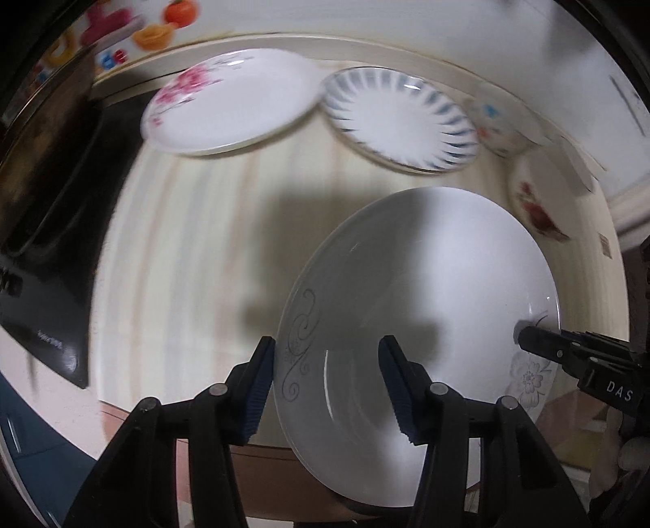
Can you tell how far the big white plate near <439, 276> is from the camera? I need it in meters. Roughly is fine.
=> Maybe 0.15 m.
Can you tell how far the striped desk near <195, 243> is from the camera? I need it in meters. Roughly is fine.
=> Maybe 0.21 m.
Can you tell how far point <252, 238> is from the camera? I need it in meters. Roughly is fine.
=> Maybe 0.22 m.
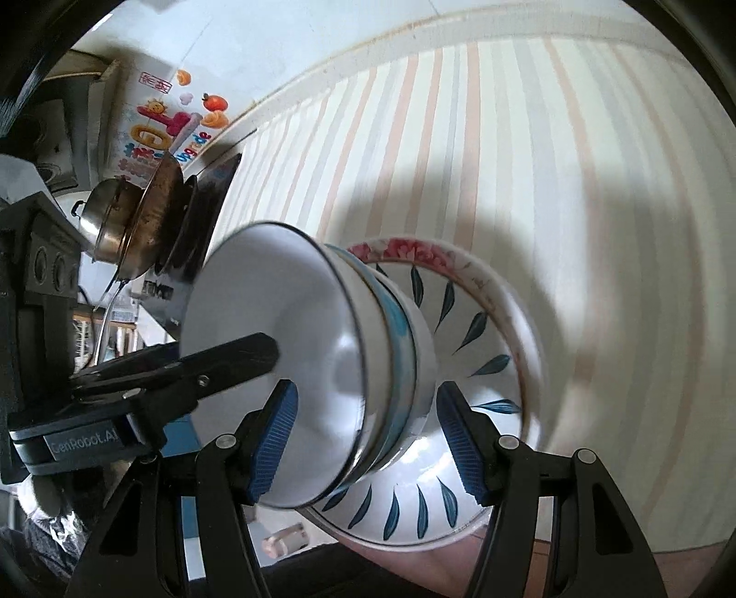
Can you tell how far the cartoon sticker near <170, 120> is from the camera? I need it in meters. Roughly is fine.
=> Maybe 0.41 m.
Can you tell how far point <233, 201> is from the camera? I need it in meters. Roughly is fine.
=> Maybe 0.41 m.
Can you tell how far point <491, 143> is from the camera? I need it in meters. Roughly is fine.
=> Maybe 0.18 m.
